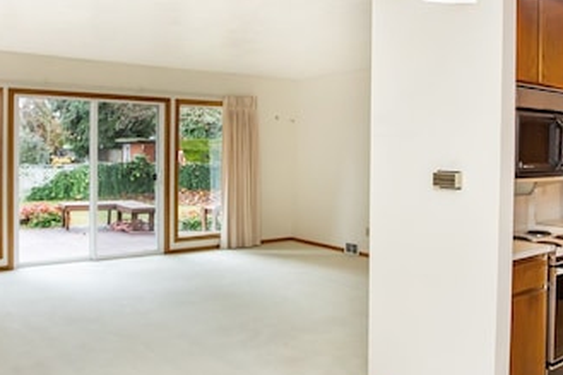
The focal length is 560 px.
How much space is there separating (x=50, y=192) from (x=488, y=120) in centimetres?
549

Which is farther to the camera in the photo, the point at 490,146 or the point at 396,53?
the point at 396,53

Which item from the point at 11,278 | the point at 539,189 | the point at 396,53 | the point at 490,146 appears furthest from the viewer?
the point at 11,278

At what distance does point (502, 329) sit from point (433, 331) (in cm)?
37

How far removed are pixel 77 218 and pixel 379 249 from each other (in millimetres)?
4762

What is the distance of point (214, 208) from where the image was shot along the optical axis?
306 inches

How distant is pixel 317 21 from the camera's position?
451 centimetres

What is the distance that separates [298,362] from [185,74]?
4.67 m

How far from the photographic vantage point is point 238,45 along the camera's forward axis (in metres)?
5.61

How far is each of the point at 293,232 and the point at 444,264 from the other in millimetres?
5711

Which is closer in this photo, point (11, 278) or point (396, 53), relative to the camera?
point (396, 53)

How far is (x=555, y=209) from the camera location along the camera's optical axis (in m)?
4.05

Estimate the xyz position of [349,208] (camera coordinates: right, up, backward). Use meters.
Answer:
(0.90, -0.26, -7.26)

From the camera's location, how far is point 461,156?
8.38 ft

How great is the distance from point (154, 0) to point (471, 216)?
2724mm

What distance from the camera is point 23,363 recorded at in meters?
3.71

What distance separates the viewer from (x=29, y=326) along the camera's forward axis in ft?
14.6

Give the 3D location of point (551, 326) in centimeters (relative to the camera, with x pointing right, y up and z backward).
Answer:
(140, -72, -286)

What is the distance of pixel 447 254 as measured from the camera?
2.65 m

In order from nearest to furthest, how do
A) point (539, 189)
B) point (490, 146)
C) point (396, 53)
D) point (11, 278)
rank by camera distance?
1. point (490, 146)
2. point (396, 53)
3. point (539, 189)
4. point (11, 278)

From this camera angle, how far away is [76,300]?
16.9ft

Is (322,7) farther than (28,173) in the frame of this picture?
No

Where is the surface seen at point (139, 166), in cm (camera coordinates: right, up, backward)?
(-175, 27, -713)
